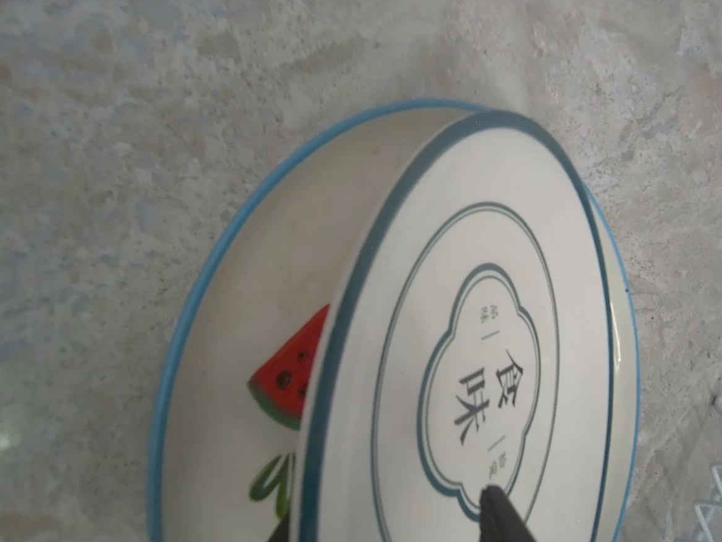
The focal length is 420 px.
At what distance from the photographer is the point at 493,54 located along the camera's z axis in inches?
7.13

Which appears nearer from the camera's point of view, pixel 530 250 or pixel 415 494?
pixel 415 494

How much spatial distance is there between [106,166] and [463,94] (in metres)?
0.131

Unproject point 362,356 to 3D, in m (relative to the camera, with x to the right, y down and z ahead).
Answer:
(0.001, 0.018, 0.094)

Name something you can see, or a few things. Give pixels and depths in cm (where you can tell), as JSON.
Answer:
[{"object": "Chinese-character plate", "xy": [459, 370], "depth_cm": 13.2}, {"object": "watermelon plate", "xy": [229, 339]}]

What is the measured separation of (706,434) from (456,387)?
0.866ft

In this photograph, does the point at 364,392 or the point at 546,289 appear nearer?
the point at 364,392

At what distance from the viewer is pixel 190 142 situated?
0.408 ft

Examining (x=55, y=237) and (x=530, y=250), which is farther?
(x=530, y=250)

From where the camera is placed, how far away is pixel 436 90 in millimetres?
166

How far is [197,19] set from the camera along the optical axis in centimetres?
12.6

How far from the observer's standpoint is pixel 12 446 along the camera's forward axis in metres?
0.105

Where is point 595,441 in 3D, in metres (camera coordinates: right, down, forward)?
(0.113, 0.076, 0.189)

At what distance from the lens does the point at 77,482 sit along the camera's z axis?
110 millimetres

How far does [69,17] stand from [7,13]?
12 millimetres

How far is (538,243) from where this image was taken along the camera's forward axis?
0.159 m

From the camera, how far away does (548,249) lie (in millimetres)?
163

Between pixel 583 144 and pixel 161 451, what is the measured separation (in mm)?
223
